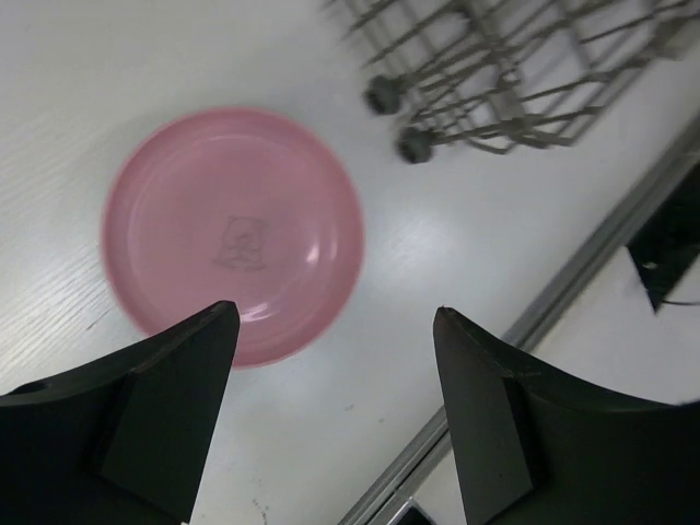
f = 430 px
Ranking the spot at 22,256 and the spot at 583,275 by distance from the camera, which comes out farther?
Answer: the spot at 583,275
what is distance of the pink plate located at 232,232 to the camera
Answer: 13.4 inches
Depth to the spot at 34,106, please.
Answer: 11.4 inches
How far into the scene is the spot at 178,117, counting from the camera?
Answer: 12.1 inches
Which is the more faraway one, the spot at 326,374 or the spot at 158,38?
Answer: the spot at 326,374
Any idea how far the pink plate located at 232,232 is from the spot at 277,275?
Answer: 2.0 inches
